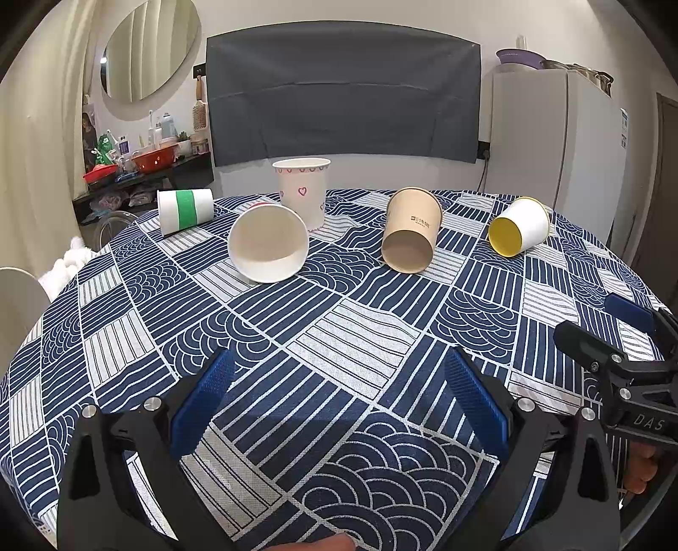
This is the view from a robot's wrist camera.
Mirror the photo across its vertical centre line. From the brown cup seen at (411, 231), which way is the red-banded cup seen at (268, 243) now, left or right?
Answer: right
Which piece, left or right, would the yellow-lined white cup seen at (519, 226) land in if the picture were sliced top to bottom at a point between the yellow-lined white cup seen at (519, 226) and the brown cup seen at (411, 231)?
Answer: right
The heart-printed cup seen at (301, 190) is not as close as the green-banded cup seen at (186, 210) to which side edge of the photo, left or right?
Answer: left
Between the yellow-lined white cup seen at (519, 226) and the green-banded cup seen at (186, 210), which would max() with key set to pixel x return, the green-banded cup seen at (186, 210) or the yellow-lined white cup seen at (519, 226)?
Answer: the yellow-lined white cup
